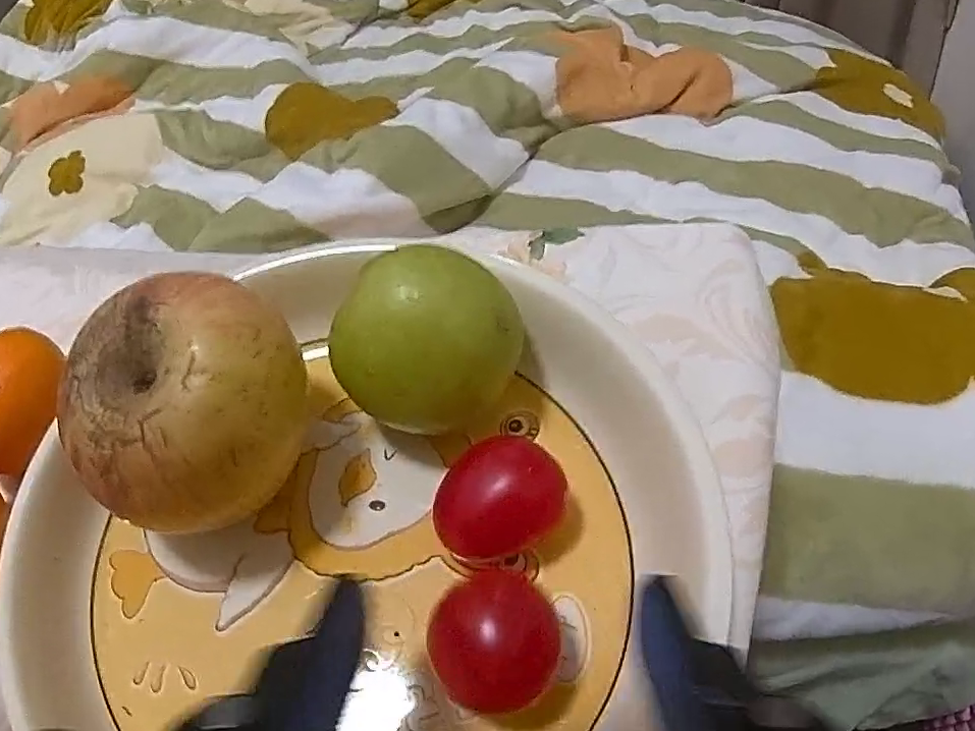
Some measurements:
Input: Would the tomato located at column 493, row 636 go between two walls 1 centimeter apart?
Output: Nope
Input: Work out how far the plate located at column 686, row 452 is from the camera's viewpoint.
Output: 14.8 centimeters
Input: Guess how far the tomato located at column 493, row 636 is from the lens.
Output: 12.2 centimeters
